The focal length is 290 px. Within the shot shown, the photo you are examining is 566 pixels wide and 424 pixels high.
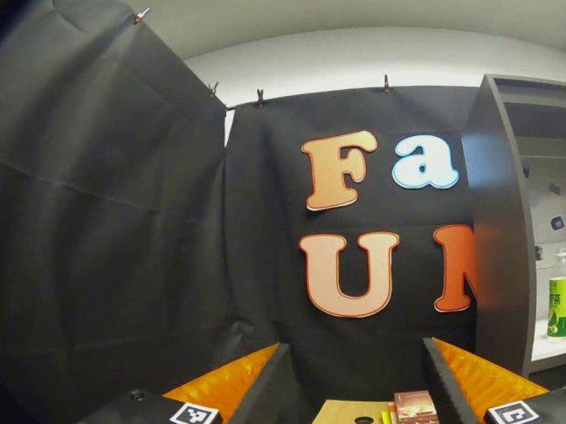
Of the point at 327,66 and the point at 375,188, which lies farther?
the point at 327,66

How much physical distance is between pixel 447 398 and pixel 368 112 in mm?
1124

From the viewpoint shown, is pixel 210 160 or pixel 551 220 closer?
pixel 551 220

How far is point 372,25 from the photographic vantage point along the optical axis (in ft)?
5.72

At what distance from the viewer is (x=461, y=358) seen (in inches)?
3.94

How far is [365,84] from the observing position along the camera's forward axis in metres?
1.12

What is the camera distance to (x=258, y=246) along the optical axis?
1.02 meters

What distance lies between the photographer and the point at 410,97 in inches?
38.13

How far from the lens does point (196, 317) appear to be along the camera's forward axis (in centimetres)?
79.6

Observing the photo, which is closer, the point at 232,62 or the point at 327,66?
the point at 327,66

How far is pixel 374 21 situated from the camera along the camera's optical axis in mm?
1677

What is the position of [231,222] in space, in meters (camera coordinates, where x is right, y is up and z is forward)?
(-0.200, -0.046, 1.054)

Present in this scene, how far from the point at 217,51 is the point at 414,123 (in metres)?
2.04

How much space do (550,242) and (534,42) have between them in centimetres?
238.7

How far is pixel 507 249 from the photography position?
15.51 inches

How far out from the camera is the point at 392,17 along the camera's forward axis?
5.221 feet

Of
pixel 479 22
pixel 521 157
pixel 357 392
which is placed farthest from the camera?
pixel 479 22

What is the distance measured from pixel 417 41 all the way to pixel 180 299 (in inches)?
88.92

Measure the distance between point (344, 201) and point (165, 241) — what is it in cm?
60.1

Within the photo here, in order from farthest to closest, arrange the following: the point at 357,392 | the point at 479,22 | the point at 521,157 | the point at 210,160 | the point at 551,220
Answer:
the point at 479,22, the point at 210,160, the point at 357,392, the point at 521,157, the point at 551,220

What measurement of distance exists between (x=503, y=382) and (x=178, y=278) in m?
0.83

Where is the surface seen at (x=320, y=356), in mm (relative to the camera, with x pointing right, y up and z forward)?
(103, -573, 854)

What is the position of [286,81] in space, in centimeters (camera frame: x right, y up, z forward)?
(-3.0, 99.7, 171.5)
